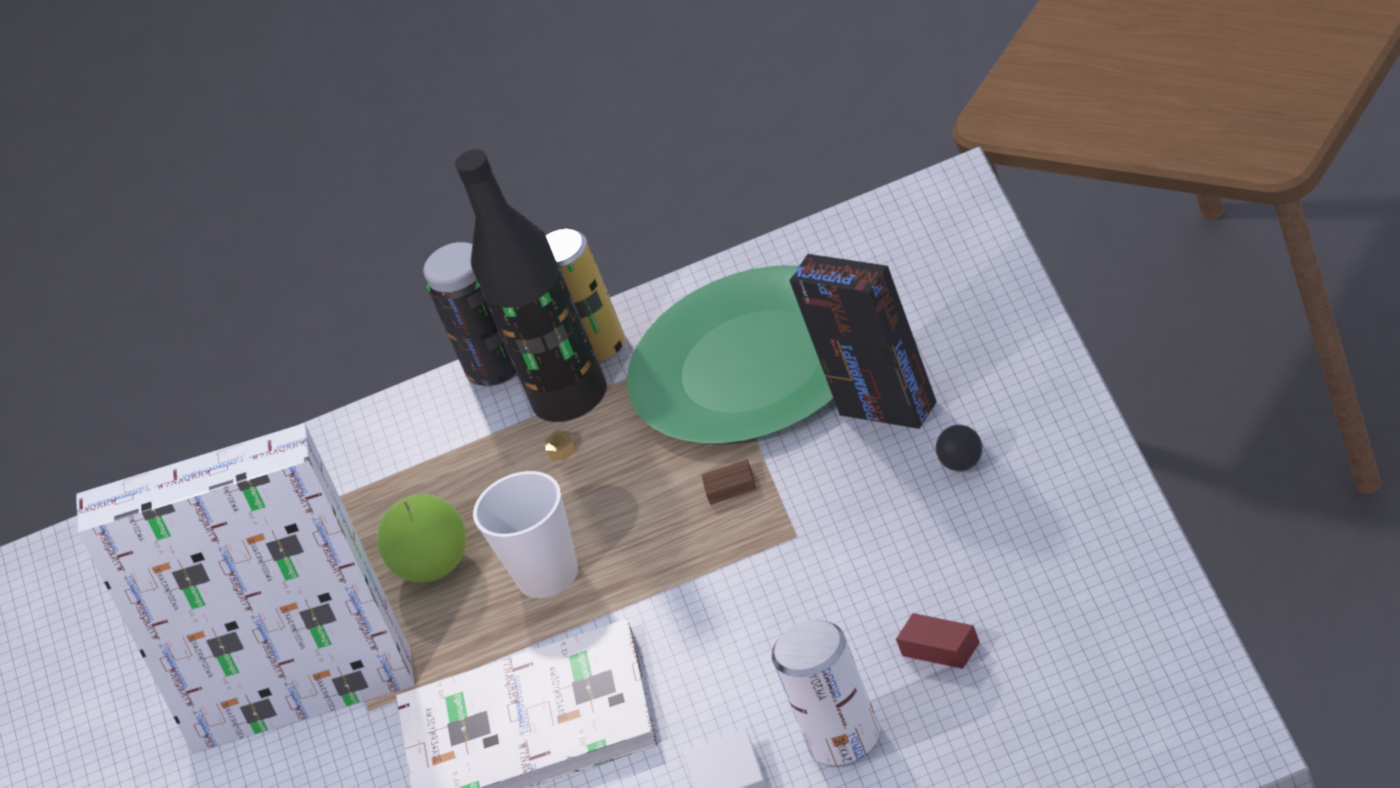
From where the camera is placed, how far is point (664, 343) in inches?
198.72

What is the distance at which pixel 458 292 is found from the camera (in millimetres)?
5012

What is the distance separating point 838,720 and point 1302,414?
1.54m

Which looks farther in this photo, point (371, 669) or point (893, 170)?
point (893, 170)

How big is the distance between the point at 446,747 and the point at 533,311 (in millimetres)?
455

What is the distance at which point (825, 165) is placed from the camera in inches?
257.24

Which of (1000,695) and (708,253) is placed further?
(708,253)

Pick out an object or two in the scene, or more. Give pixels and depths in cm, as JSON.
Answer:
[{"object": "box", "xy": [245, 588], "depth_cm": 471.4}, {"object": "bottle", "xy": [529, 301], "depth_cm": 492.5}]

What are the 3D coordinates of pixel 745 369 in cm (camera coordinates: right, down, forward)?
(4.3, -2.3, 499.7)

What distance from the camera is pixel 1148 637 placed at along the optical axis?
4.59 meters

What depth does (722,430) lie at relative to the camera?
4.93 m

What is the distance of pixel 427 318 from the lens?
6542 mm

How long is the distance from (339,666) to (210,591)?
15.1 cm

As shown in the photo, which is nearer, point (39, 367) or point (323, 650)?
point (323, 650)

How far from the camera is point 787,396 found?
16.241ft

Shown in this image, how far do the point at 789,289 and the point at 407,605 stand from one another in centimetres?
48.9

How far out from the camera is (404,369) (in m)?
6.48

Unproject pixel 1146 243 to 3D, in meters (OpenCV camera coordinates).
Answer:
(0.528, -0.178, 6.251)
